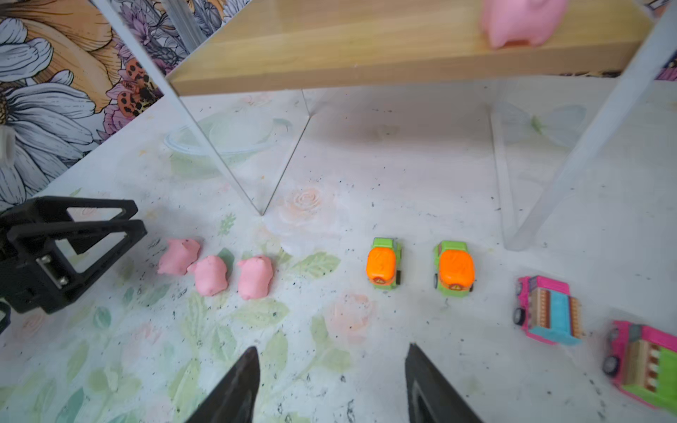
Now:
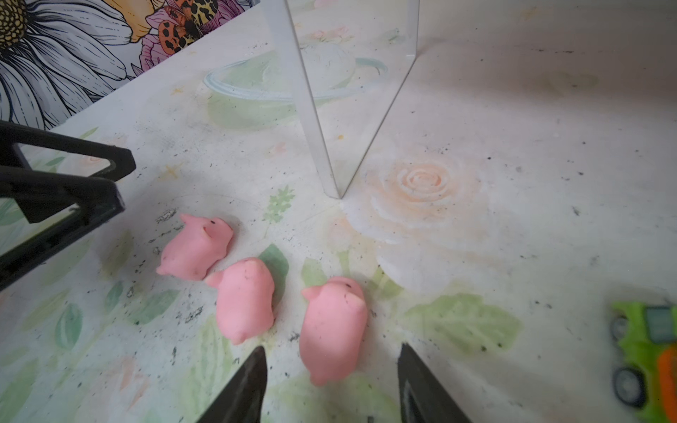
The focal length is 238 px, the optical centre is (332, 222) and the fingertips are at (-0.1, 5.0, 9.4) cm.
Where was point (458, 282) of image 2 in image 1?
[317, 248]
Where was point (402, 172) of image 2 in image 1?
[296, 195]
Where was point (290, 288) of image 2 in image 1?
[235, 268]
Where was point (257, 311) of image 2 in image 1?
[217, 278]
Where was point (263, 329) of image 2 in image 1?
[222, 288]
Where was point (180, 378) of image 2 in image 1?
[179, 324]
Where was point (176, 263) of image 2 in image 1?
[168, 266]
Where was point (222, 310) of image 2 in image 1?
[198, 282]
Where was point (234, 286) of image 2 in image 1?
[203, 269]
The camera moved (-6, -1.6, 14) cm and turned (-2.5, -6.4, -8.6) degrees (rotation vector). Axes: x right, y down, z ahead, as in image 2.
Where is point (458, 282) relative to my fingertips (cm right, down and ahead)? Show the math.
Same point in image 1: (317, 248)
Lens distortion: small
Without the rotation = (317, 248) rotated by (2.5, 6.4, 8.6) degrees = (341, 237)
Shift in x = 341 − 458 = -117 px
Pixels from centre = 341 − 332 = 9 px
Depth = (focal length × move right − pixels from centre × move ahead) ÷ shift = (238 × (-6) − 9 × 14) ÷ (-117) = (-1428 − 126) ÷ (-117) = -1554 ÷ (-117) = 13.3 cm
Right of the camera ≈ 7.1 cm
Down from the camera ≈ 3.1 cm
From the fingertips = (right, down, depth) − fingertips = (7.1, 3.1, 13.3) − (-0.1, 5.0, 9.4) = (7.2, -1.9, 3.9) cm
Would closing now pinch that exact spot? no
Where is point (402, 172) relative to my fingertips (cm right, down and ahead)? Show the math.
Same point in image 1: (296, 195)
Lens distortion: small
Without the rotation = (296, 195) rotated by (2.5, 6.4, 8.6) degrees = (328, 182)
Shift in x = 328 − 402 = -74 px
Pixels from centre = 328 − 332 = -4 px
Depth = (focal length × move right − pixels from centre × move ahead) ÷ shift = (238 × (-6) − (-4) × 14) ÷ (-74) = (-1428 − (-56)) ÷ (-74) = -1372 ÷ (-74) = 18.5 cm
Right of the camera ≈ 5.5 cm
Down from the camera ≈ -3.6 cm
From the fingertips = (right, down, depth) − fingertips = (5.5, -3.6, 18.5) − (-0.1, 5.0, 9.4) = (5.6, -8.6, 9.1) cm
Would closing now pinch that exact spot? no
